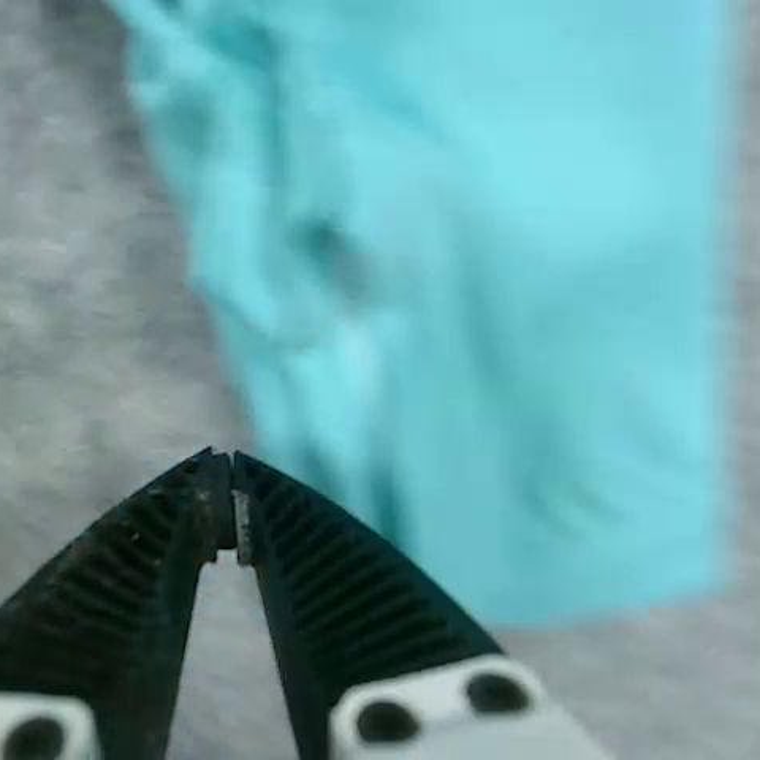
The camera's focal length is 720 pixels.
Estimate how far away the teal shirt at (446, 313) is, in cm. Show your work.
True span ~ 13.0 cm
Endpoints: (211, 313), (725, 313)
Apparent span = 725 - 211 = 514 px
Distance = focal length * true span / apparent span = 720 * 13.0 / 514 = 18.2 cm
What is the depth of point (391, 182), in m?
0.157
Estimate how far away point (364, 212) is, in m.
0.159
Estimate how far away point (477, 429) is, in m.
0.185
